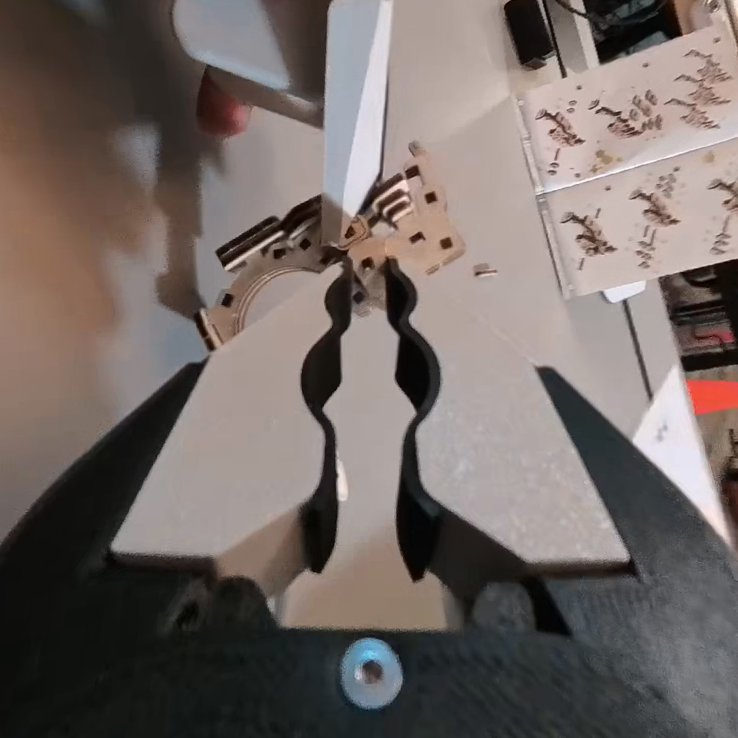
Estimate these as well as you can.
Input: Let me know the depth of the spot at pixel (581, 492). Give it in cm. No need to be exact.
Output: 7 cm
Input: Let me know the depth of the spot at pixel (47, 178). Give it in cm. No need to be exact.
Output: 15 cm
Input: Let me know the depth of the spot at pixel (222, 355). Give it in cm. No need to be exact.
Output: 10 cm
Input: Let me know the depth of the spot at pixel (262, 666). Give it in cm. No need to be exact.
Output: 5 cm
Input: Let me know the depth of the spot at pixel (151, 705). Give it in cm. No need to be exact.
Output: 5 cm
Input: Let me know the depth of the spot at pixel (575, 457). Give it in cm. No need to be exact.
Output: 8 cm
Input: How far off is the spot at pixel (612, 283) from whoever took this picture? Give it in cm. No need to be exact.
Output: 41 cm
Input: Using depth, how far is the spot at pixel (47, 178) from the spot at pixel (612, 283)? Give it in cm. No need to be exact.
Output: 39 cm
